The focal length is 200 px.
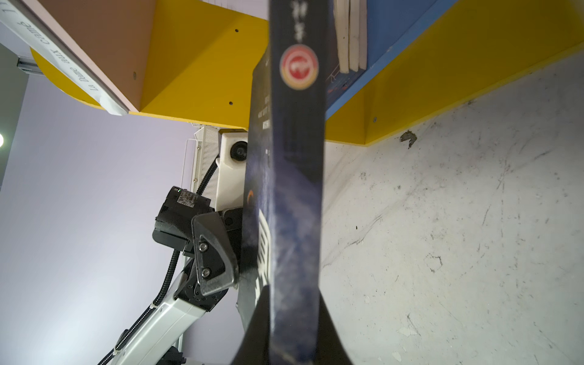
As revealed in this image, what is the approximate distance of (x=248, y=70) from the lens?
35.4 centimetres

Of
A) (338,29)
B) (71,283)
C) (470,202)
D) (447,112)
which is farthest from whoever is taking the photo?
(71,283)

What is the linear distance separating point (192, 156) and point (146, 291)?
44.3cm

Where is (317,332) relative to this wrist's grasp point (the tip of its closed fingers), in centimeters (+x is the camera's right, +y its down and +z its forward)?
(0.9, -0.8, -3.5)

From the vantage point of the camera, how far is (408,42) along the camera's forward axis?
158 millimetres

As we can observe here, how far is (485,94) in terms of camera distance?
0.22m

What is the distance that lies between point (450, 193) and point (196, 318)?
38.6 centimetres

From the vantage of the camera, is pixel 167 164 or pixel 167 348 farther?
pixel 167 164

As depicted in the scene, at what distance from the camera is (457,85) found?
0.24 m

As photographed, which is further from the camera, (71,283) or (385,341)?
(71,283)

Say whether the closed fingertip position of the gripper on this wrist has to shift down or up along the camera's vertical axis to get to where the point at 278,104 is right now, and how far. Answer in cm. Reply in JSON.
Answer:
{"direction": "up", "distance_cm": 6.6}

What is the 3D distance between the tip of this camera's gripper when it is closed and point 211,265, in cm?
10.7

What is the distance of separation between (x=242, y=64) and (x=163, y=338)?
43.1 cm

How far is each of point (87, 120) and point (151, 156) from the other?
22.4 cm

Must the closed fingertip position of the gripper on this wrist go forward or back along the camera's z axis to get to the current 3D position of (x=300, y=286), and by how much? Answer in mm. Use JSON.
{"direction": "back", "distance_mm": 41}

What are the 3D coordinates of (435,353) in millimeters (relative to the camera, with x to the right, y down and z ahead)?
(182, 204, 252)

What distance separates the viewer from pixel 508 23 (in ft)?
0.65

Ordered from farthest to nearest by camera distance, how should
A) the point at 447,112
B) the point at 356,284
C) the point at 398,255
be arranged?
the point at 356,284, the point at 398,255, the point at 447,112

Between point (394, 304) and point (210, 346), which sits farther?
point (210, 346)

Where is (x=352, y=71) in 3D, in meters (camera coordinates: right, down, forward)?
(0.058, -0.091, 0.188)

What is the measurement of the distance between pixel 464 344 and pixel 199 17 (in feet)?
1.82

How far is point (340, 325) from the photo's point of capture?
46.0 cm

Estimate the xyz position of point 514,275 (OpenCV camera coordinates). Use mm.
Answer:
(209, 85, 189)

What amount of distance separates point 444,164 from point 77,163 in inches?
38.44

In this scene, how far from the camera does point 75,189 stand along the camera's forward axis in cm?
65.5

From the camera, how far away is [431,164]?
0.914 feet

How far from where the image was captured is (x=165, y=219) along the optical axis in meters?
0.25
